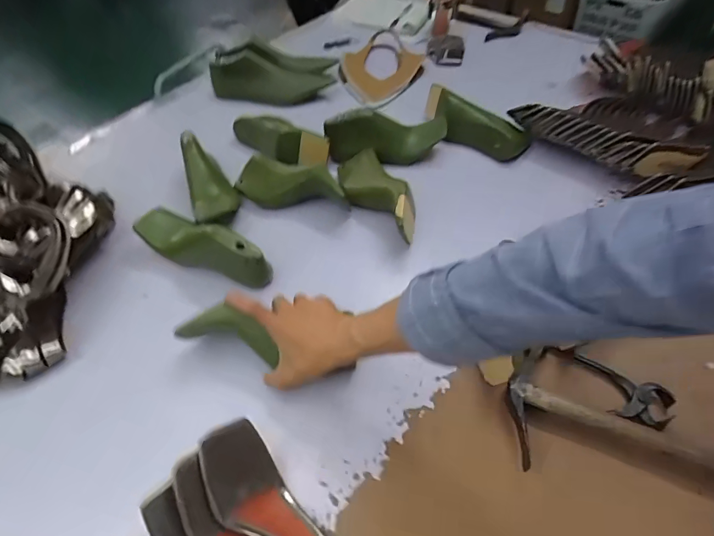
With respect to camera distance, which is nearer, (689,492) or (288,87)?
(689,492)

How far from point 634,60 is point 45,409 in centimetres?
112.3

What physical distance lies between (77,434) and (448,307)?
54.5cm

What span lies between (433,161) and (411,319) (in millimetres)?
478

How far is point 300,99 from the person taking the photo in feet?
3.148

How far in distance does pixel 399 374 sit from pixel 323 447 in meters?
0.120

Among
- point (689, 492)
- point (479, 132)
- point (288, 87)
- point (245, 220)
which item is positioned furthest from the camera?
point (288, 87)

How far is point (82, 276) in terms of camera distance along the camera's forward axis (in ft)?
2.026

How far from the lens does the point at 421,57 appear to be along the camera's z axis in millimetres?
983

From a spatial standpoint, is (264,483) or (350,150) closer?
(264,483)

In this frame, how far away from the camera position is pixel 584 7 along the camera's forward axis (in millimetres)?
1491

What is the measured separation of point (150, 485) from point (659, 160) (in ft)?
2.843

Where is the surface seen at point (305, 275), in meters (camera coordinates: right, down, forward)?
(-0.085, 0.012, 0.688)

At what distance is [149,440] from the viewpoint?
594mm

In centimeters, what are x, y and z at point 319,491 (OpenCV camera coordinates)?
(-3.9, 23.3, 43.5)

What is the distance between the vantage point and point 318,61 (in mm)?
967

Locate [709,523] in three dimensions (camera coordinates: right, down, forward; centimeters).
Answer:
(33.7, 24.4, 39.9)

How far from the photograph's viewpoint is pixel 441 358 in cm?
35.2

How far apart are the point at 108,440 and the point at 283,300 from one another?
327 millimetres

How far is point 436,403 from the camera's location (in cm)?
48.7

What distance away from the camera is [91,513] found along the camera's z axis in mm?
552

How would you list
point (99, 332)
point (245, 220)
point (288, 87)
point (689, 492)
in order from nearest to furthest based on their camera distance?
1. point (689, 492)
2. point (99, 332)
3. point (245, 220)
4. point (288, 87)

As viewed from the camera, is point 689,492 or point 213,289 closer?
point 689,492
